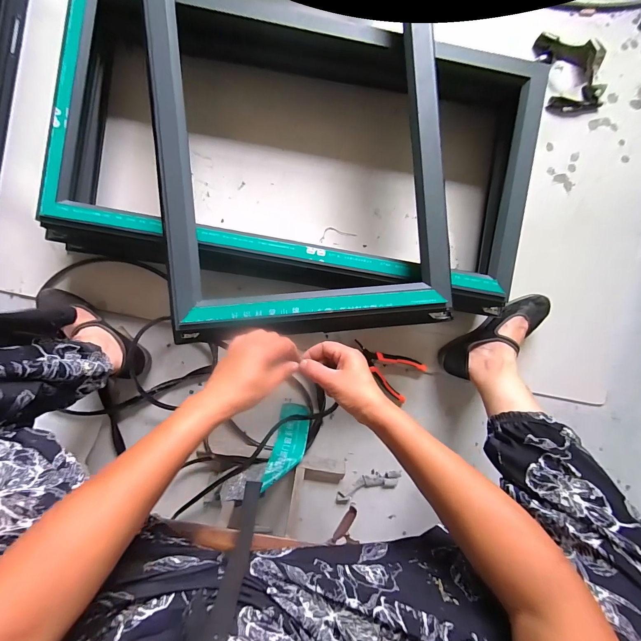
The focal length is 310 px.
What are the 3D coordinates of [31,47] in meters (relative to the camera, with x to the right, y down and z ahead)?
(-0.594, -0.559, 0.645)

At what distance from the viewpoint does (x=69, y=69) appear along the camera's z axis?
514 millimetres

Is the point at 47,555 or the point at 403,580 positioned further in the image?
the point at 403,580

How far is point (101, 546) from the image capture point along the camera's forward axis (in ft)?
0.798

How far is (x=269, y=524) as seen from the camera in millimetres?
688

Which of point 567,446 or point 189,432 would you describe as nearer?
point 189,432

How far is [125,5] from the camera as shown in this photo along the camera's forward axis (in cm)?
62.6

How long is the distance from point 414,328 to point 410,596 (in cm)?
50.5

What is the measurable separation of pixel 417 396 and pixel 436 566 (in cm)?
37.8

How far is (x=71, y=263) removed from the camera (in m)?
0.654

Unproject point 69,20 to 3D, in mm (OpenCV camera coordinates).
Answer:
(-411, -491, 515)

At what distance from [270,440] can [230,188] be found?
548 millimetres

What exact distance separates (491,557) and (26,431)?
51.9 cm

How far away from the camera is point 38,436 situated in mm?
362

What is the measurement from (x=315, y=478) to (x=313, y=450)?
60 mm

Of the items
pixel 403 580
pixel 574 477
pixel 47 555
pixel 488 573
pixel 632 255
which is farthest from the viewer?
pixel 632 255

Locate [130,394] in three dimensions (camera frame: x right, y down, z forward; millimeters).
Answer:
(-413, 161, 685)

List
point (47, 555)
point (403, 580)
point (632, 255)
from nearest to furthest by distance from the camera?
point (47, 555) → point (403, 580) → point (632, 255)

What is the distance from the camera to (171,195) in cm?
46.4

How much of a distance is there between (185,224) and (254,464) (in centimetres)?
47.2

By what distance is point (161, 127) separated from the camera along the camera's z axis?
1.522 feet

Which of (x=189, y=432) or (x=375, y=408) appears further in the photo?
(x=375, y=408)

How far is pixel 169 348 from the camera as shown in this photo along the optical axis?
0.672 m
